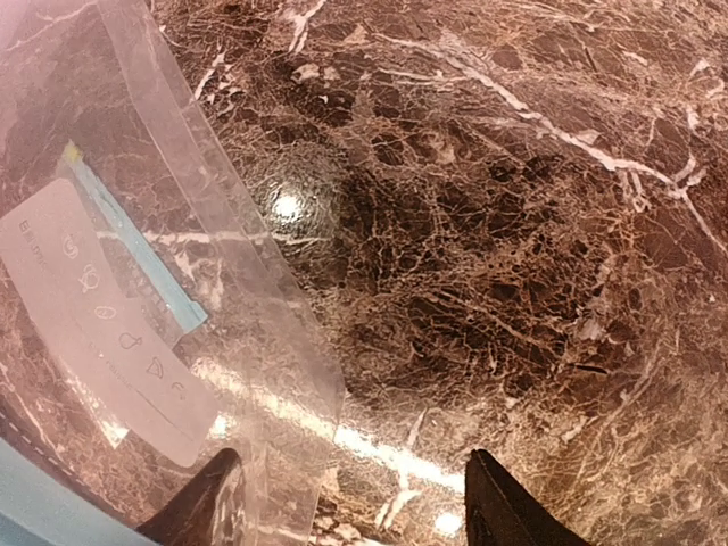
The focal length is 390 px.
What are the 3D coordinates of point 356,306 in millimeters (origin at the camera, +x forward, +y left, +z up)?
(187, -1, -16)

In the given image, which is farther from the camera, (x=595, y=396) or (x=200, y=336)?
(x=200, y=336)

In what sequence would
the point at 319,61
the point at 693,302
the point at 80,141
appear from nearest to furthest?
1. the point at 693,302
2. the point at 319,61
3. the point at 80,141

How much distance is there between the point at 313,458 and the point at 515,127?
198 mm

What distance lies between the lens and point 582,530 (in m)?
0.152

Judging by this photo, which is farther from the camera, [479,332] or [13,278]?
[13,278]

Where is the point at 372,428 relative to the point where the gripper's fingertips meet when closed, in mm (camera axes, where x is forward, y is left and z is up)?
(88, -9, -24)

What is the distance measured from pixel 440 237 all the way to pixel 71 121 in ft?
1.010

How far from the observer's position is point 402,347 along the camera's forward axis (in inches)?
7.12

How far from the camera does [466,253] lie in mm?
176

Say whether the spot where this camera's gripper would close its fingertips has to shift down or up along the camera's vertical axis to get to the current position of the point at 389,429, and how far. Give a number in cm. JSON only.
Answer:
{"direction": "down", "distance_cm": 2.4}

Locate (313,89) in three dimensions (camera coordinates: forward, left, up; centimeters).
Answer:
(19.9, 2.2, 10.2)

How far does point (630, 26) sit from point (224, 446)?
34.3 centimetres

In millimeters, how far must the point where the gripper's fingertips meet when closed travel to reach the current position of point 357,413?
92

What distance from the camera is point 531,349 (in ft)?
0.548

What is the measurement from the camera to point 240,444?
197 mm

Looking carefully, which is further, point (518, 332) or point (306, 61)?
point (306, 61)

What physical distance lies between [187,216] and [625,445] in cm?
27.1

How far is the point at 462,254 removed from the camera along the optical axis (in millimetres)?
177

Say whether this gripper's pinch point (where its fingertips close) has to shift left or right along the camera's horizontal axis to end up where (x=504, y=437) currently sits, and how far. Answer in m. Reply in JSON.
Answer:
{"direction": "right", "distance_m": 0.072}

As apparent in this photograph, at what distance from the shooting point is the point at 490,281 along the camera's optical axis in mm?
173

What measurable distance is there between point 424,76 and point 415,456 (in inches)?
7.62

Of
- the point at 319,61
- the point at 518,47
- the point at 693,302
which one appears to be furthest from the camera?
the point at 319,61

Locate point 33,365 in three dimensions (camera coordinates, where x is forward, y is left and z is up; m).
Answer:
(0.247, 0.272, -0.078)

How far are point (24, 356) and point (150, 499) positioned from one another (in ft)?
0.573

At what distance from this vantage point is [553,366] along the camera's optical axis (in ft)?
0.537

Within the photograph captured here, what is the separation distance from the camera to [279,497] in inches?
7.49
